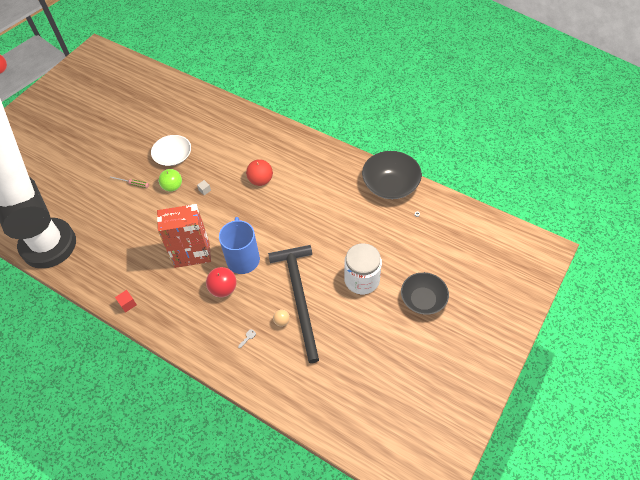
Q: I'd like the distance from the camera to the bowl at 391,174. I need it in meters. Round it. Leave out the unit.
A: 1.7
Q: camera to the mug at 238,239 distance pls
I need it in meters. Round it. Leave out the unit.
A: 1.6
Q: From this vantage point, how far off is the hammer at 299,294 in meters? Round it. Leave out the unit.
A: 1.5
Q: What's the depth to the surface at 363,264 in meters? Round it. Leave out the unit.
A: 1.4
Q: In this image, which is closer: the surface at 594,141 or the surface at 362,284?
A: surface at 362,284
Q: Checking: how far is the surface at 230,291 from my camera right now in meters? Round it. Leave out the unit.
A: 1.5
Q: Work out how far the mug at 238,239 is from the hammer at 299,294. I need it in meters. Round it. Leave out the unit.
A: 0.2
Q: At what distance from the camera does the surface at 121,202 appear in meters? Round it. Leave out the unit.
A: 1.7
